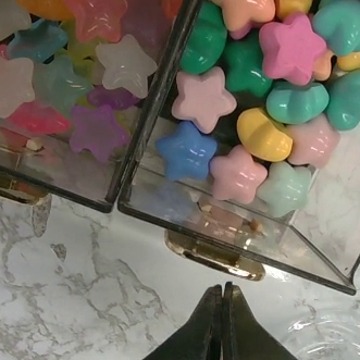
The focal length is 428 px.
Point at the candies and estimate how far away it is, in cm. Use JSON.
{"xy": [291, 67], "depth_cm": 14.6}
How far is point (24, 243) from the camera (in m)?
0.181
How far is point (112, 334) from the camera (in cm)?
20.3
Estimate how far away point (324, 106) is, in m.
0.164
